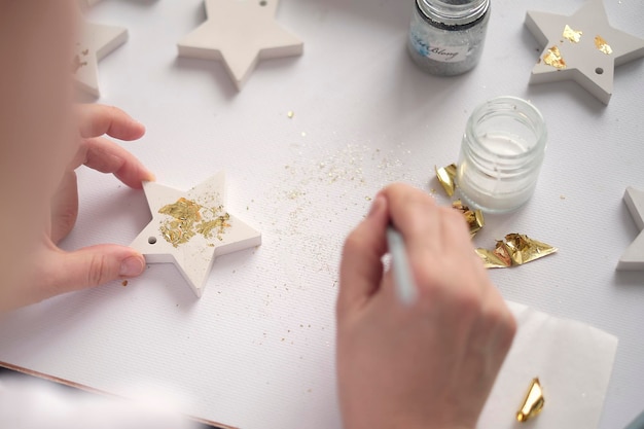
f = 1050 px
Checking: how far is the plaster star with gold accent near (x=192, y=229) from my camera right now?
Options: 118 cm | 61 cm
61 cm

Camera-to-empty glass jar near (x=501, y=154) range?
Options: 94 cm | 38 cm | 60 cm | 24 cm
60 cm

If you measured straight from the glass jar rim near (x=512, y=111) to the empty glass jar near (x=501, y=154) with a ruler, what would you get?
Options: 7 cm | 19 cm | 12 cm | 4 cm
4 cm

